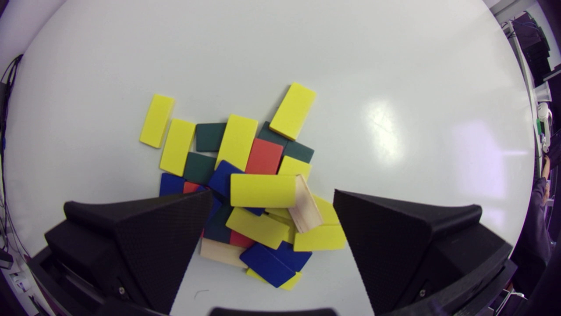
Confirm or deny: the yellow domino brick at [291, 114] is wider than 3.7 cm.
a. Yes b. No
b
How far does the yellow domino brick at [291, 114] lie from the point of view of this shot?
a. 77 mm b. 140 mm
b
